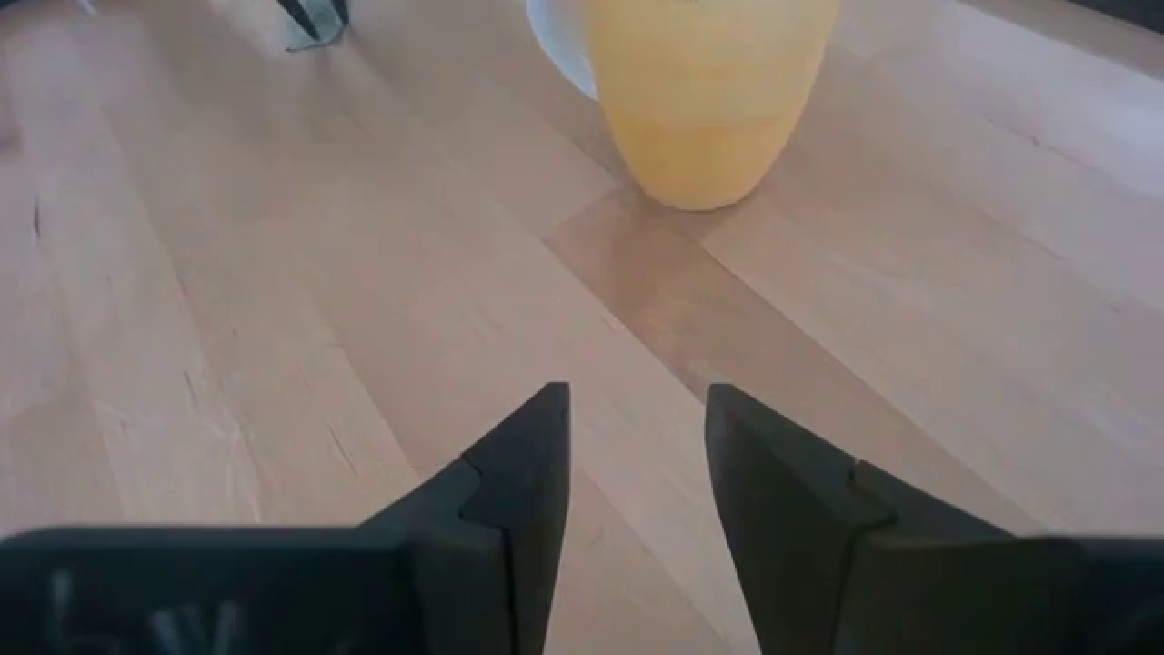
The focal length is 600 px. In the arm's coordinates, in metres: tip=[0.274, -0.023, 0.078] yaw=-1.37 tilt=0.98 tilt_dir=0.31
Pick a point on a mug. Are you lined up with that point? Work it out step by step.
Mug: pixel (693, 66)
Where the gripper would land if it went straight down: (665, 555)
Error right in the picture: about 0.022 m
Error up in the picture: about 0.122 m
Picture right, in the arm's axes = (cos(yaw), sin(yaw)) = (cos(-1.37), sin(-1.37)) = (0.199, -0.980)
Picture up, in the arm's axes = (-sin(yaw), cos(yaw)) = (0.980, 0.199)
Move = error right * picture right + error up * picture up = 0.022 * (0.199, -0.980) + 0.122 * (0.980, 0.199) = (0.124, 0.003) m
New position = tip + move = (0.274, -0.023) + (0.124, 0.003) = (0.398, -0.020) m
Length of the move = sqrt(0.124^2 + 0.003^2) = 0.124 m
Lined up (within 0.02 m)? 0.124 >= 0.02, so no
